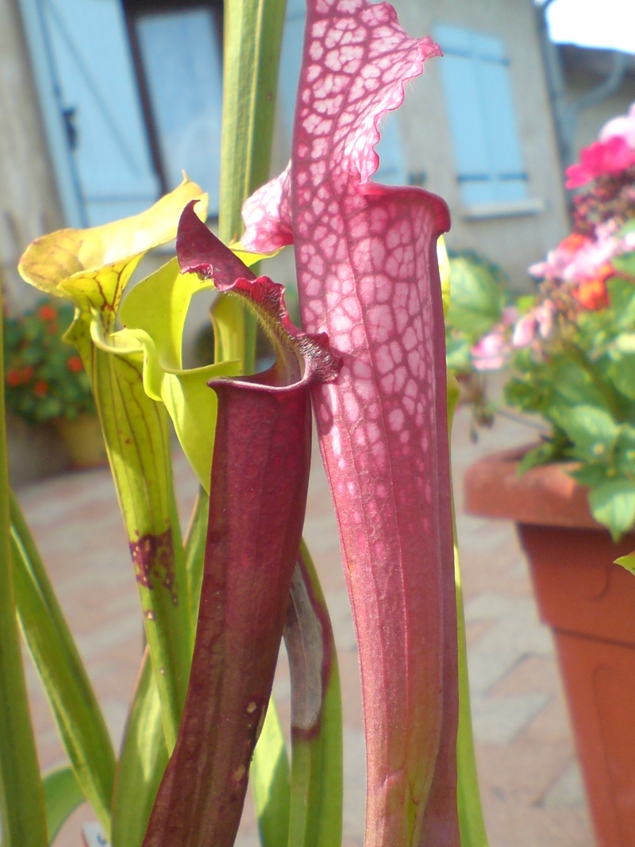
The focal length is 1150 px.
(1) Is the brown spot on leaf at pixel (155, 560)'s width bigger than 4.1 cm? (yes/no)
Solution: no
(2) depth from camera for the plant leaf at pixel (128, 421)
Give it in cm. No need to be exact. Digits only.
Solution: 47
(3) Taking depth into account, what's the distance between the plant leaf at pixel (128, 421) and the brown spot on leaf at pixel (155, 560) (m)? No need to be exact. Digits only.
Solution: 0.06
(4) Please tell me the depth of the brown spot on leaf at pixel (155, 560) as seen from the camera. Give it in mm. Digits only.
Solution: 469
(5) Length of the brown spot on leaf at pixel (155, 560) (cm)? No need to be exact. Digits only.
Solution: 3
